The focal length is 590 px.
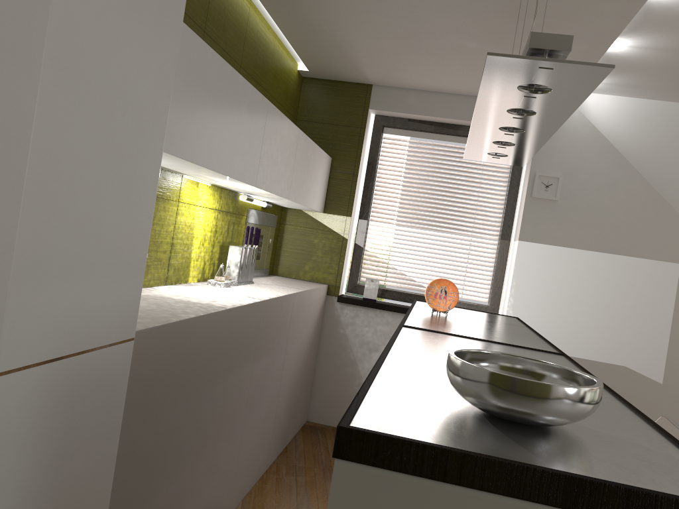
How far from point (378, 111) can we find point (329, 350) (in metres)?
1.90

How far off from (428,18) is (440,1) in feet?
0.74

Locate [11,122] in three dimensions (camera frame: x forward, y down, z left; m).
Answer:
(1.08, -0.24, 0.60)

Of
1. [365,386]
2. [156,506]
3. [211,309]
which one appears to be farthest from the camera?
[211,309]

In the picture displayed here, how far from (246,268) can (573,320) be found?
7.67 ft

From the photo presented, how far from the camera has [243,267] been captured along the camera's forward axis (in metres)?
3.48

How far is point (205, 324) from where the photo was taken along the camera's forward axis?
2198mm

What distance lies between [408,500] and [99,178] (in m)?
0.99

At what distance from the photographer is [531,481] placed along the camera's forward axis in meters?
0.91

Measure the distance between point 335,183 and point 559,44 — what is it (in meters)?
3.07

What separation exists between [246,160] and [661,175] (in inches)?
118

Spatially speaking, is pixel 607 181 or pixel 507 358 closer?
pixel 507 358

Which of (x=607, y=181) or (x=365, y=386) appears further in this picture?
(x=607, y=181)

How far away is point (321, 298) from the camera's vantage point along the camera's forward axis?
4.41 meters

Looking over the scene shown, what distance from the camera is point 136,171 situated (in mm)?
1546

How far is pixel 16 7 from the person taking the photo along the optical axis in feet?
3.45

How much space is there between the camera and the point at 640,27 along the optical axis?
300 centimetres

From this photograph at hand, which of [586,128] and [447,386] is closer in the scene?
[447,386]

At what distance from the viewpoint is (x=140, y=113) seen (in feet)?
4.97

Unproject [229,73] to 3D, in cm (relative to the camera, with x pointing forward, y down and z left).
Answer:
(237, -73, 44)

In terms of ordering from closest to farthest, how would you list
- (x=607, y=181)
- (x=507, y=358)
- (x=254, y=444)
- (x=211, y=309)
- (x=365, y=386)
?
(x=365, y=386), (x=507, y=358), (x=211, y=309), (x=254, y=444), (x=607, y=181)

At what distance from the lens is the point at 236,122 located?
252 centimetres

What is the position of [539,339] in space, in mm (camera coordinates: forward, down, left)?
(2712, 393, -922)
